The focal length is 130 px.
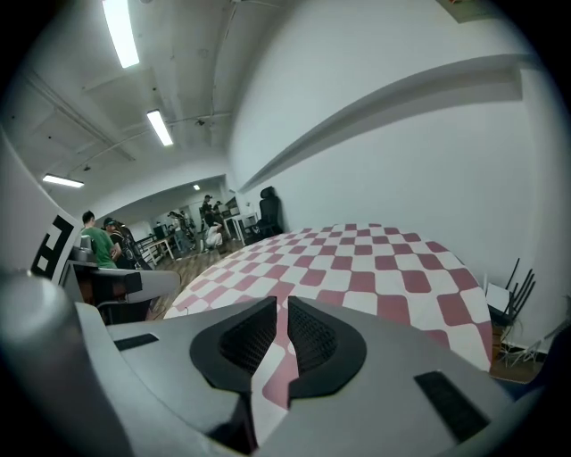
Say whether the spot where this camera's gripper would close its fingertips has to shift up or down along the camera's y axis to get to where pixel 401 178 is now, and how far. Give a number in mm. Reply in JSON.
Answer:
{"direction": "up", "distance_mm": 382}

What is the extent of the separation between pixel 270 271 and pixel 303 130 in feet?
3.836

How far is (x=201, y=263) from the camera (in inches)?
113.14

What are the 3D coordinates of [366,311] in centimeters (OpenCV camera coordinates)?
(16.7, 16.1, 22.0)

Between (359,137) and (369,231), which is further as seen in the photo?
(359,137)

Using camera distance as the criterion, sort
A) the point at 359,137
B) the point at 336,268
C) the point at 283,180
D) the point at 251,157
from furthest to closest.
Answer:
the point at 251,157, the point at 283,180, the point at 359,137, the point at 336,268

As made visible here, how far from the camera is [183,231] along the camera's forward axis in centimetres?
432.1

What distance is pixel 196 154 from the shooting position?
321.1 centimetres

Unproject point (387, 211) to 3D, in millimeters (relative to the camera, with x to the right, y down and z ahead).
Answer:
(746, -138, 811)

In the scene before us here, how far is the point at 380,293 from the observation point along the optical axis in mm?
250

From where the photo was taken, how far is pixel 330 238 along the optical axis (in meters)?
0.630

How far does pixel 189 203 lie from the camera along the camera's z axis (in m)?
4.615

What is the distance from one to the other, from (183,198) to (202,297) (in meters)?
5.643

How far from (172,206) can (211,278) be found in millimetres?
5583

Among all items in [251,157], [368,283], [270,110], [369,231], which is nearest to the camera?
[368,283]

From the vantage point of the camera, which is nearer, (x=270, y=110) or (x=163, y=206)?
(x=270, y=110)

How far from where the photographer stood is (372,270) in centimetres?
33.2

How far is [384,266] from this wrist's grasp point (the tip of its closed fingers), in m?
0.374

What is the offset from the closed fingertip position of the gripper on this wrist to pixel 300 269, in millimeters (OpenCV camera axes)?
(66, 76, 341)

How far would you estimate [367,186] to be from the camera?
2.901 feet

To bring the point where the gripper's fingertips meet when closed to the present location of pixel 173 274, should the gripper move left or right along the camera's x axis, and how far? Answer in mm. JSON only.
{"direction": "left", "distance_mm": 147}

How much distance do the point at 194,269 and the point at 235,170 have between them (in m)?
2.620

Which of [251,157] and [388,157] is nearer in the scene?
[388,157]

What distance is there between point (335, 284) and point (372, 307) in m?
0.116

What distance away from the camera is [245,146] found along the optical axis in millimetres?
2151

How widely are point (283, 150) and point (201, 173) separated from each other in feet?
10.595

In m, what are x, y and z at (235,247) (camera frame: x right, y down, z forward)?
(-1.275, 0.437, 3.470)
